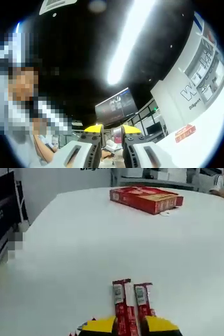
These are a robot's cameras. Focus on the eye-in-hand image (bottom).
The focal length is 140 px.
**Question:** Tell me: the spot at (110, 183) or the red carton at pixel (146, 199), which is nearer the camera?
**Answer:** The red carton at pixel (146, 199) is the nearer one.

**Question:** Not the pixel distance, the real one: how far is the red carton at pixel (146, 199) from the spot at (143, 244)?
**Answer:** I'd say 21.5 centimetres.

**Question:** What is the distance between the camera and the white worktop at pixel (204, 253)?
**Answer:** Maybe 25.6 centimetres.

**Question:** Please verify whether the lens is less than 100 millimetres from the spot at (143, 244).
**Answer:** No.

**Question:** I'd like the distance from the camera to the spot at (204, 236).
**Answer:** Around 31.8 centimetres.

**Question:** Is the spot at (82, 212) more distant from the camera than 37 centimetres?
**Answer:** Yes.

